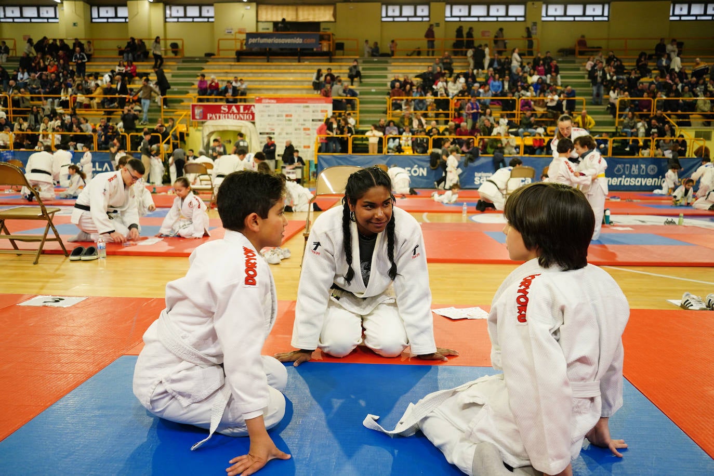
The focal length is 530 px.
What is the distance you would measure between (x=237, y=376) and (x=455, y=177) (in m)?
14.0

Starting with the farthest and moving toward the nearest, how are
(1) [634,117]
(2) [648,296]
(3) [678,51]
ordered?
(3) [678,51]
(1) [634,117]
(2) [648,296]

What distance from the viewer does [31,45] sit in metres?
25.6

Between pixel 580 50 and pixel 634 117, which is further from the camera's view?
pixel 580 50

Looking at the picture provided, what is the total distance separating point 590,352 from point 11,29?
33478 mm

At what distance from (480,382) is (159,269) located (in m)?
4.42

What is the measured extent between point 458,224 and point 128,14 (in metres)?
25.0

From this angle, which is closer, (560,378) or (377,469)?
(560,378)

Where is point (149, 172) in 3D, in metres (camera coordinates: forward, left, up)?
(17.39, 6.85, 2.16)

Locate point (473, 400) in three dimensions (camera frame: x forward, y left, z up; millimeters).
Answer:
(2150, -477, -664)

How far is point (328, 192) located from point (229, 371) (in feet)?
13.5

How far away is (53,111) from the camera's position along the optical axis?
66.7 feet

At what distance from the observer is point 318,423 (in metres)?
2.46

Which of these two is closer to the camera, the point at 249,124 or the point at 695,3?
the point at 249,124

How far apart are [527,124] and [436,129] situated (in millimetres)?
3419

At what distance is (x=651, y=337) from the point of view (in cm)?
359

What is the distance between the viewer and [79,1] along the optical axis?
2662 cm

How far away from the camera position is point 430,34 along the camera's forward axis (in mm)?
25500

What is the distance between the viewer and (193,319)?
2.22 m

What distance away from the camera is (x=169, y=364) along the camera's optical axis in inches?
89.7

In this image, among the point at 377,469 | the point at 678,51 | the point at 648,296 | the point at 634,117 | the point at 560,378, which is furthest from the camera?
the point at 678,51

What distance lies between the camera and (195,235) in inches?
297

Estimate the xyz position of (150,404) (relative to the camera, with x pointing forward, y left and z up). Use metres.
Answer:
(2.29, 0.90, -0.72)
